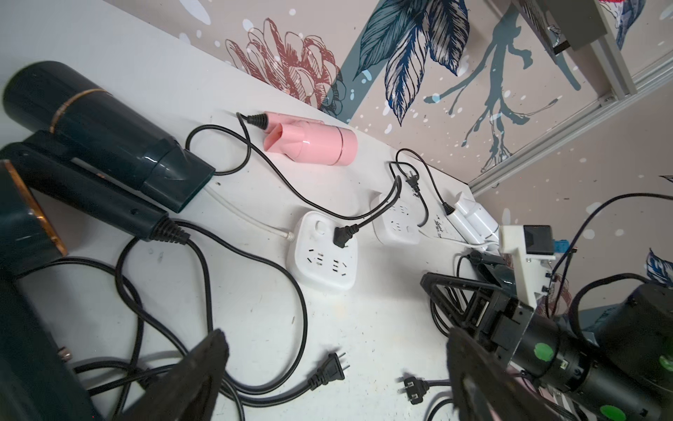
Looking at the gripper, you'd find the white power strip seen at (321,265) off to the left in this shot.
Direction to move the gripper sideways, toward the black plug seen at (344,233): right.
